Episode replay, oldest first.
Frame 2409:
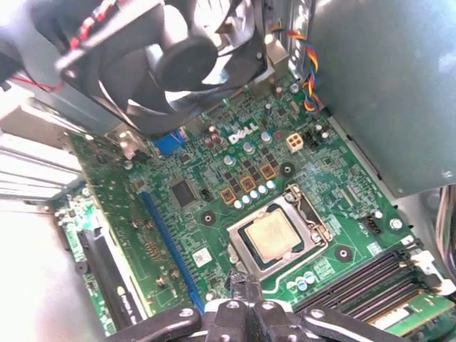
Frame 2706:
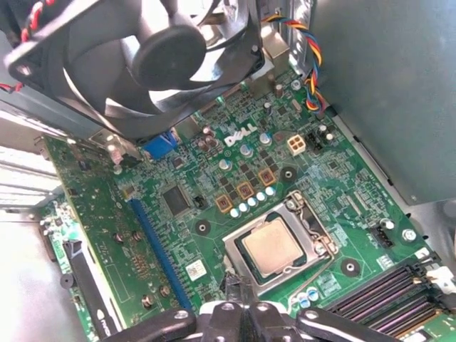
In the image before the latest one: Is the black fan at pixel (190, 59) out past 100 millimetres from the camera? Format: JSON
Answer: {"estimate": true}
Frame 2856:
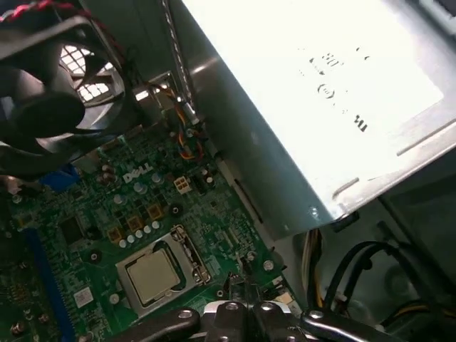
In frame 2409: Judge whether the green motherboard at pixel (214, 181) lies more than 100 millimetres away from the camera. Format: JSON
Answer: {"estimate": true}
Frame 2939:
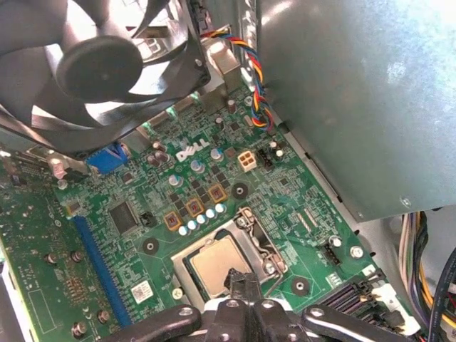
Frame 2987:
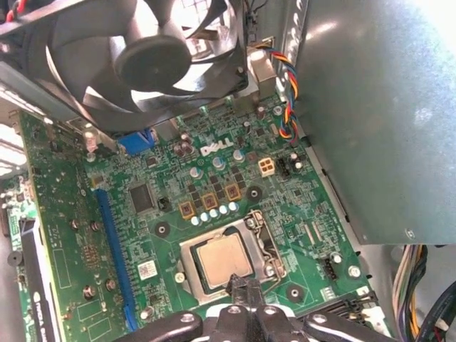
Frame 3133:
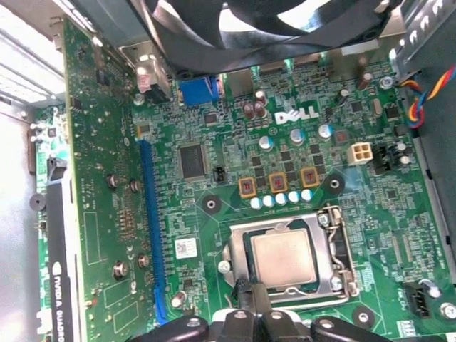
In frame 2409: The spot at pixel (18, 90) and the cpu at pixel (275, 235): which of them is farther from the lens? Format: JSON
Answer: {"estimate": "cpu at pixel (275, 235)"}
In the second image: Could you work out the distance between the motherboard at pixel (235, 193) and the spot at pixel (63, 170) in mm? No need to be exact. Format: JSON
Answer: {"estimate_mm": 116}
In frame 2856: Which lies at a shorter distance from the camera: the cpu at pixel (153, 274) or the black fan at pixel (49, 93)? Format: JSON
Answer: {"estimate": "black fan"}
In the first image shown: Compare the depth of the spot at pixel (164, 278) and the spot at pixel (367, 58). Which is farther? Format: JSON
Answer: {"estimate": "spot at pixel (164, 278)"}
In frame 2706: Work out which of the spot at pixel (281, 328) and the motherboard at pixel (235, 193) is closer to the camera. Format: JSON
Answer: {"estimate": "spot at pixel (281, 328)"}
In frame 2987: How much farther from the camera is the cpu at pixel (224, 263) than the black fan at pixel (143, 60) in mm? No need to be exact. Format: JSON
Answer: {"estimate_mm": 72}
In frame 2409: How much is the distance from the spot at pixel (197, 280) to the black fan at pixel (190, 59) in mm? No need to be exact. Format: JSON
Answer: {"estimate_mm": 167}
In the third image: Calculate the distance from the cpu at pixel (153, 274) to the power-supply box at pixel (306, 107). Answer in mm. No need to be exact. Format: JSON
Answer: {"estimate_mm": 180}
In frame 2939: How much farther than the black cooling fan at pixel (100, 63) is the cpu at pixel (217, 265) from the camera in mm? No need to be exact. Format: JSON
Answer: {"estimate_mm": 72}
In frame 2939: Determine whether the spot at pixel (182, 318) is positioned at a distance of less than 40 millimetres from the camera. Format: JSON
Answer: {"estimate": false}
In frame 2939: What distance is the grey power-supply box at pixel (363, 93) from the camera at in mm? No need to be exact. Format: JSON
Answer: {"estimate_mm": 114}
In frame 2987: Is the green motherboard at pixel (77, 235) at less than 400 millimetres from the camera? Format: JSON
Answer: {"estimate": true}
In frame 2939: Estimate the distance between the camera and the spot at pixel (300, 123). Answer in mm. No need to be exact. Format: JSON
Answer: {"estimate_mm": 196}
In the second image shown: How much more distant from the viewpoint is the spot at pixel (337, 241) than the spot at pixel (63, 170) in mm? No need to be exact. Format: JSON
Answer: {"estimate_mm": 29}
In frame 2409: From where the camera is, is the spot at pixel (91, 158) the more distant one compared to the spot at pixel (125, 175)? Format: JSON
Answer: {"estimate": false}
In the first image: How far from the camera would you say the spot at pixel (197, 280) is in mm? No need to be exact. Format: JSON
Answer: {"estimate_mm": 229}
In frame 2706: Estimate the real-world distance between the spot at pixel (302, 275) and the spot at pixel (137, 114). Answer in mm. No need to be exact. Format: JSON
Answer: {"estimate_mm": 152}
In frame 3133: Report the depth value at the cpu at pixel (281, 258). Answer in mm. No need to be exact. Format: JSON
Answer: {"estimate_mm": 162}
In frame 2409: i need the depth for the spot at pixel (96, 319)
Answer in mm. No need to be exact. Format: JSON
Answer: {"estimate_mm": 236}
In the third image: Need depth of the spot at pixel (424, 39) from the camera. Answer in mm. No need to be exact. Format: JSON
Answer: {"estimate_mm": 113}
